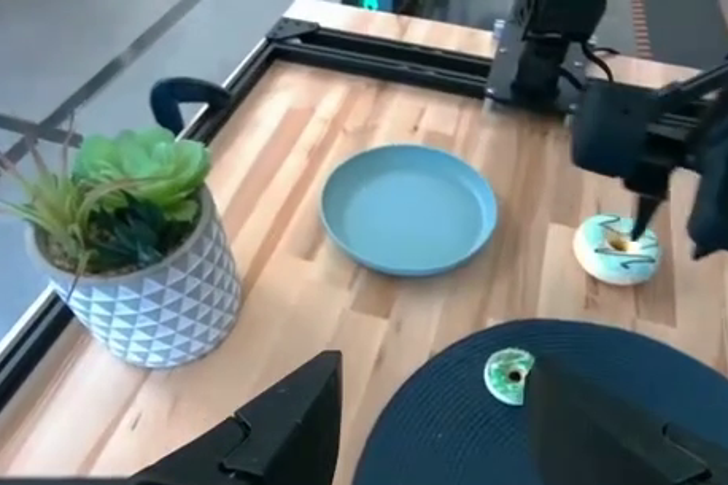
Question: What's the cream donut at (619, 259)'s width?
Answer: roughly 82mm

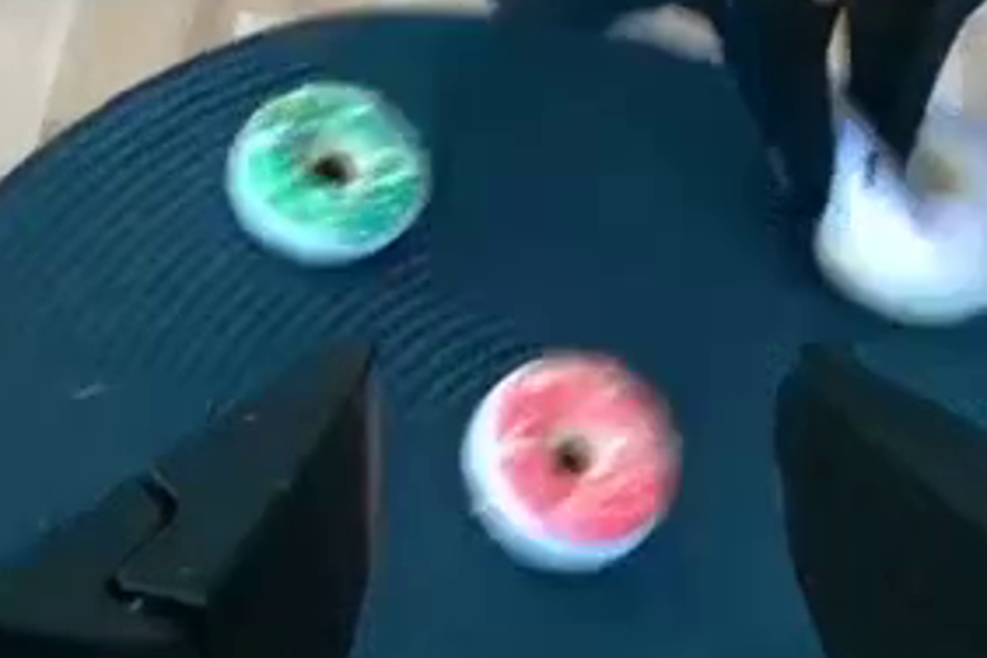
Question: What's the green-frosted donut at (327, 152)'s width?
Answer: roughly 52mm

